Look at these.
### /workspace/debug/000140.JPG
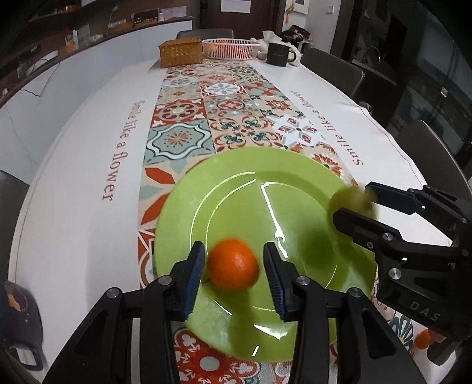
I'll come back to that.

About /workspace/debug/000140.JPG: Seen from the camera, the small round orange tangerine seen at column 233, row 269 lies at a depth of 4.5 inches.
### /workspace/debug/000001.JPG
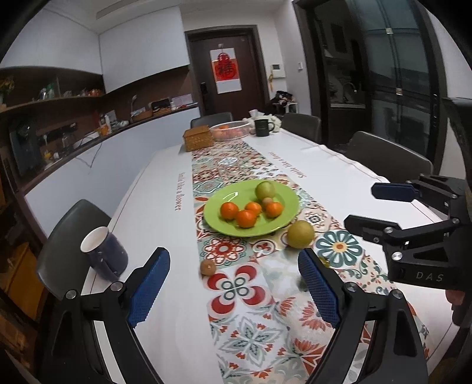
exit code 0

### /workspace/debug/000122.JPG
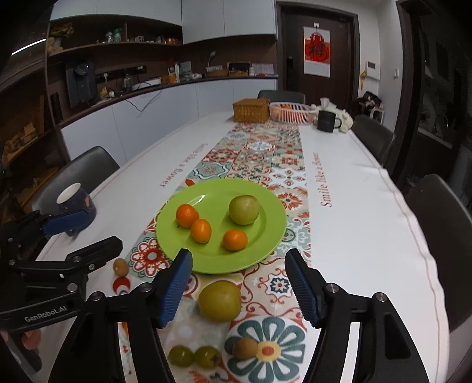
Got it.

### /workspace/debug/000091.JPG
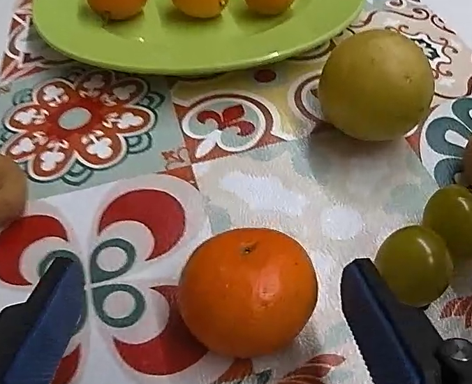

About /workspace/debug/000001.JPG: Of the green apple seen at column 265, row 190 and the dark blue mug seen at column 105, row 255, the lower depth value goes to the dark blue mug.
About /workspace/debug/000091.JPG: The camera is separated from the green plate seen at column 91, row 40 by 8.4 inches.
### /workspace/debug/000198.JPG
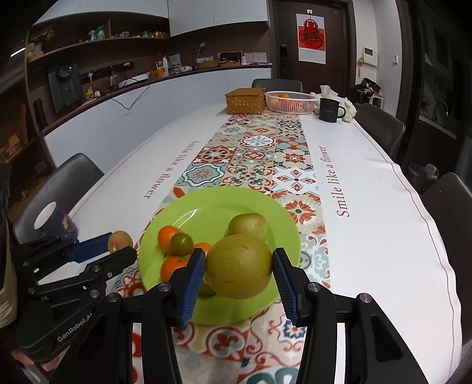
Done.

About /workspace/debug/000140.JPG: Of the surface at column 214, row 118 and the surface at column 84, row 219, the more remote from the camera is the surface at column 214, row 118.
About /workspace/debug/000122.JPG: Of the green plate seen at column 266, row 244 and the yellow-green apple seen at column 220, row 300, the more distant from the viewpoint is the green plate.
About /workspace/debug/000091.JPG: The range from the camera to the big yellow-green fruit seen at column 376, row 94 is 6.3 inches.
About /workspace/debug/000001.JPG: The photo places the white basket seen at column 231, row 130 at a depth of 39.7 inches.
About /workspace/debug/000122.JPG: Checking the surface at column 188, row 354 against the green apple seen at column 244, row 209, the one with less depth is the surface at column 188, row 354.
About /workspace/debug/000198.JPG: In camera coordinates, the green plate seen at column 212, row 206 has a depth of 11.6 inches.
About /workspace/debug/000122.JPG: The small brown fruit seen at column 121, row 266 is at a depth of 8.6 inches.
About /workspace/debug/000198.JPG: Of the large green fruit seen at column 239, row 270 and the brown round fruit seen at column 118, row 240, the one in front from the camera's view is the large green fruit.
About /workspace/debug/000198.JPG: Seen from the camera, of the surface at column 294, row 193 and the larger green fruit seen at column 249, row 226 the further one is the surface at column 294, row 193.
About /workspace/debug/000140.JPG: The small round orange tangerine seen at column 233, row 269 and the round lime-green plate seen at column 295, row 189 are 4.9 inches apart.
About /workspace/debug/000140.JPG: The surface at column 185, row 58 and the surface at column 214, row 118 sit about 17.8 inches from each other.
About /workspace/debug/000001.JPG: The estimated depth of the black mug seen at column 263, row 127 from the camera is 38.3 inches.
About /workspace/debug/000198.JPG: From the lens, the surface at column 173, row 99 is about 56.4 inches away.
